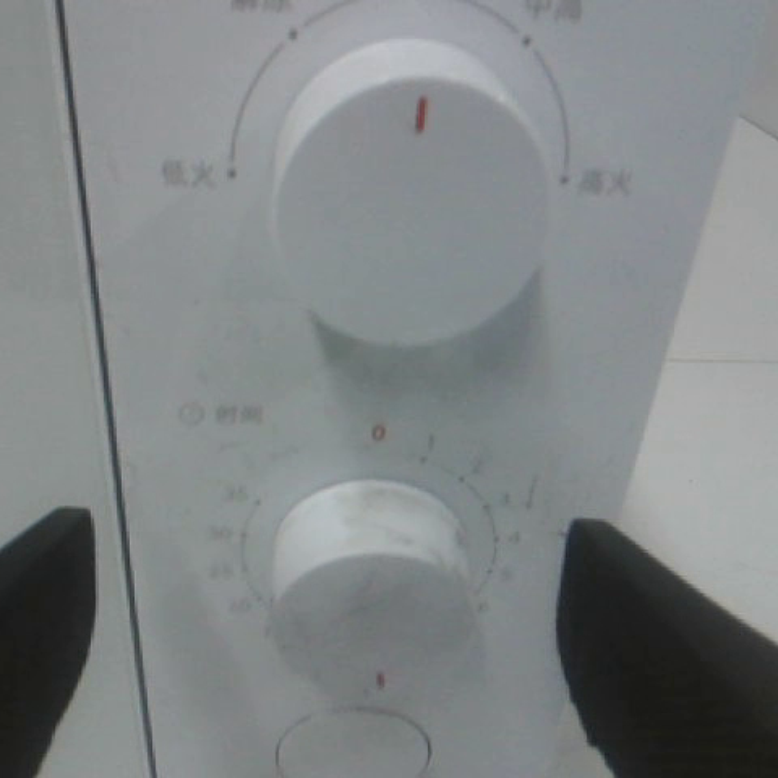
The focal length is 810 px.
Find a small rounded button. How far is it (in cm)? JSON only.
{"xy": [355, 749], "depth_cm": 18.3}
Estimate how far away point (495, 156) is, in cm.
10.1
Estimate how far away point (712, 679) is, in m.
0.082
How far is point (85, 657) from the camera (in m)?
0.114
